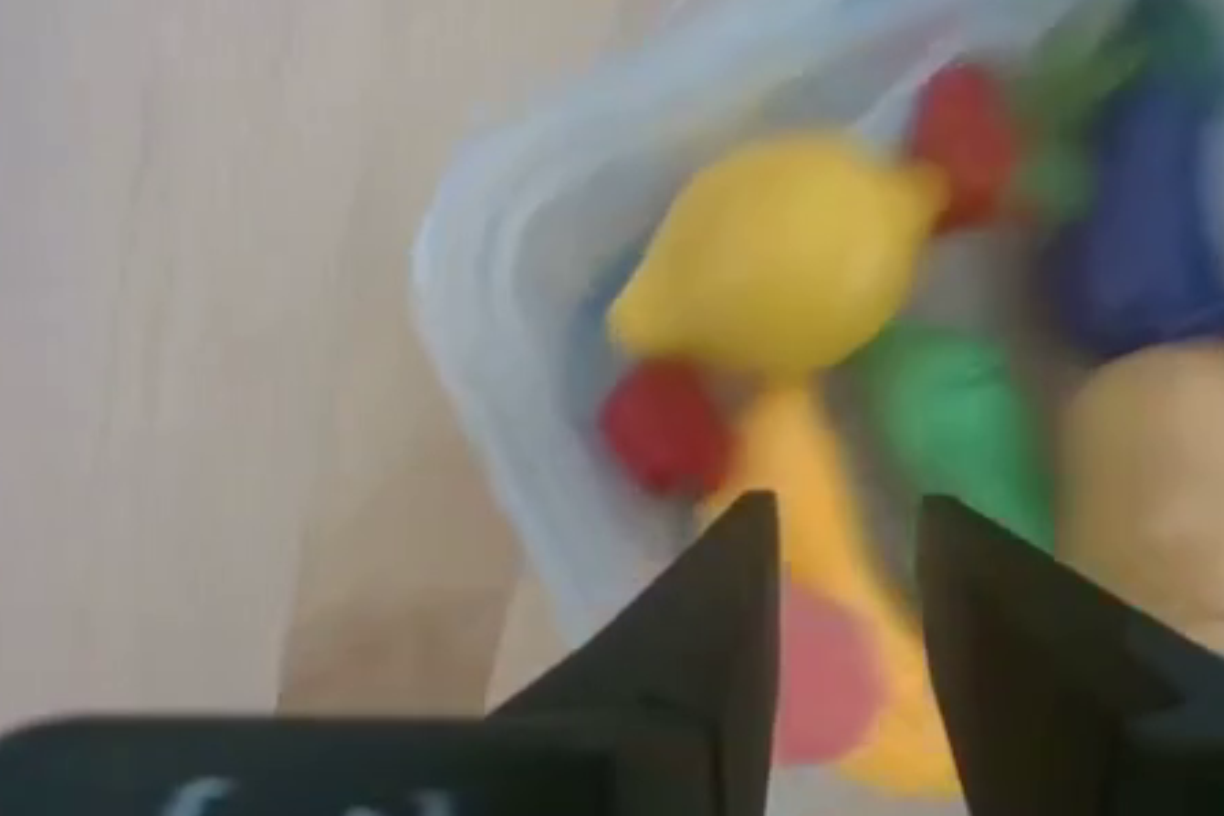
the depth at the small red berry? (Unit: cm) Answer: 16.7 centimeters.
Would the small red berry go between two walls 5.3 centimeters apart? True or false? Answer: True.
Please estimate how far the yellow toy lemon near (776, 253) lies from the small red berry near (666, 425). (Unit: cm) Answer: 3.9 centimeters.
